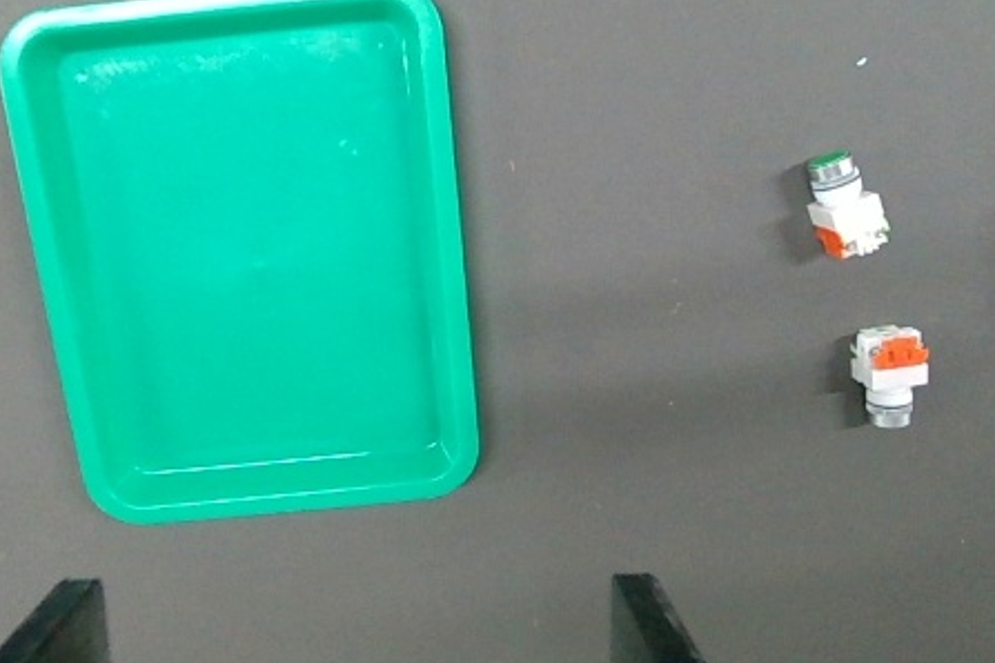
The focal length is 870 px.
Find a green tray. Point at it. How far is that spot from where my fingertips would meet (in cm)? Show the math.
Where the fingertips would meet: at (362, 633), depth ≈ 16.4 cm
Green tray: at (234, 154), depth ≈ 54.7 cm
Ahead = object depth − fingertip depth = 54.7 − 16.4 = 38.3 cm
Right of the fingertips ≈ -10.5 cm
Down from the fingertips ≈ -15.9 cm
Distance = √(ahead² + right² + down²) = √(38.3² + (-10.5)² + (-15.9)²) = 42.8 cm
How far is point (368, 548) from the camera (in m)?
0.618
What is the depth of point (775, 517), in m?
0.616
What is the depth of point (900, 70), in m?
0.540
